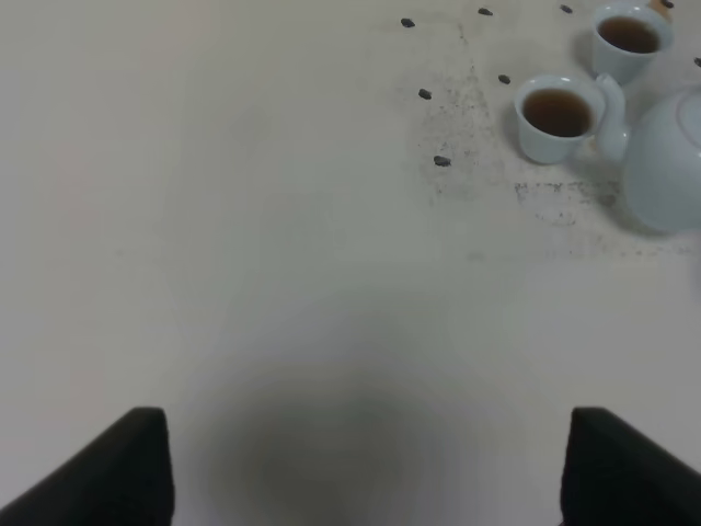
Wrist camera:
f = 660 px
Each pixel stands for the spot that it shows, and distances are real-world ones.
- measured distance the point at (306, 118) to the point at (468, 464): 0.243m.
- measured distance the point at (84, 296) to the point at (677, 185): 0.314m.
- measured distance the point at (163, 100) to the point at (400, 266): 0.197m.
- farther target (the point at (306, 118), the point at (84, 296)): The point at (306, 118).
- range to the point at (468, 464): 0.319m.
